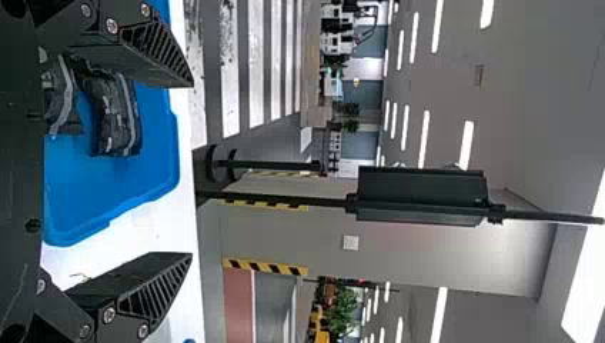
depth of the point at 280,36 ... 4.57 meters
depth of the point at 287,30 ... 4.98 meters
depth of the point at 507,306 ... 2.93 meters
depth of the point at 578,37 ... 2.28 meters
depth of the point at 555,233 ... 2.35 meters
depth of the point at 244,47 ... 3.13 meters
